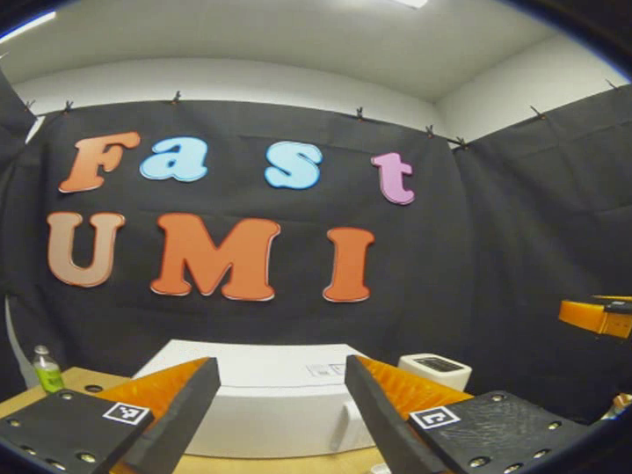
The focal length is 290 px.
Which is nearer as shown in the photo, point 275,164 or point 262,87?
point 275,164

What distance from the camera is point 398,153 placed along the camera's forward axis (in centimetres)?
81.0

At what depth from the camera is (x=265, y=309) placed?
68.6 centimetres

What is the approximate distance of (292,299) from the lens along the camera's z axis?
698 millimetres

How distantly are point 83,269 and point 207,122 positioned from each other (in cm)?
65.9

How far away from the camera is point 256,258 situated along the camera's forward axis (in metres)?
0.703

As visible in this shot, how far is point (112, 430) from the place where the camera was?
45mm

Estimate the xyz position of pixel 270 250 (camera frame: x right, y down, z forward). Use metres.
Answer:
(-0.117, 0.038, 0.712)

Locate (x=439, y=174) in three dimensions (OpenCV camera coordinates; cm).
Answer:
(39.7, -22.4, 81.3)

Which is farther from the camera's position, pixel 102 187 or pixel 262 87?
pixel 262 87

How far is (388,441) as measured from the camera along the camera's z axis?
0.068 meters

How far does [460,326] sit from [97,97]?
201.9 cm

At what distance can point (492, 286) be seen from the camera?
77.2 centimetres

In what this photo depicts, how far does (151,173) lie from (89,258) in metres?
0.365

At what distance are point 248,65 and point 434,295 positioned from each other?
1450 mm

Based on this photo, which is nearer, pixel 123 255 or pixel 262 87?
pixel 123 255

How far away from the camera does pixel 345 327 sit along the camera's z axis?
2.307 feet

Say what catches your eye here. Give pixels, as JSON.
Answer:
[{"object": "microwave", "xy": [270, 406]}]
